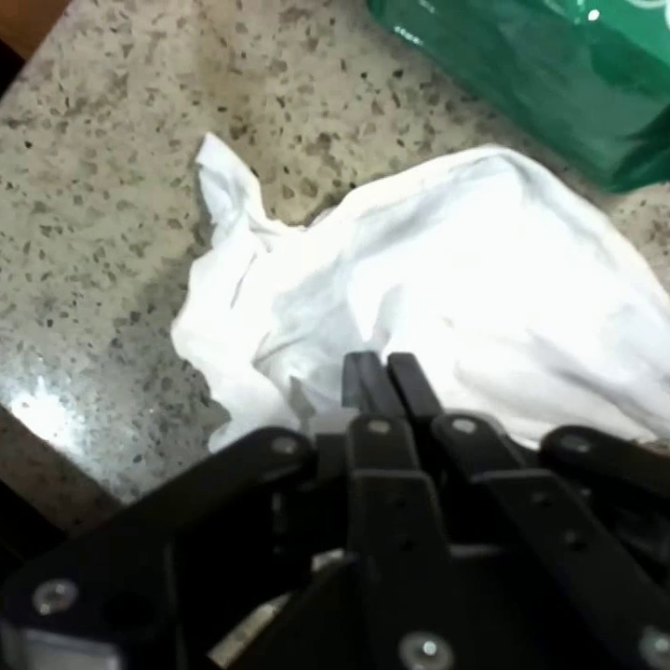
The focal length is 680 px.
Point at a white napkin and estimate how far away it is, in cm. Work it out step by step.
Pixel: (462, 268)
Edges: (188, 292), (661, 286)
Apparent size = sqrt((661 - 188)^2 + (292 - 286)^2) = 473 px
Actual size: about 12.5 cm
Distance = focal length * actual size / apparent size = 680 * 12.5 / 473 = 18.0 cm
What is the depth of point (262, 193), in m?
0.20
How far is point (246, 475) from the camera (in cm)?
10.9
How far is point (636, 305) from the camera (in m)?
0.18
